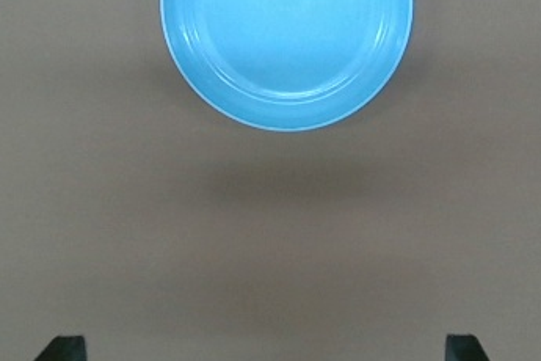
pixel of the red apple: No red apple in view
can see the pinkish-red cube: NO
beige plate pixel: Beige plate not found
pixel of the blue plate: (287, 2)
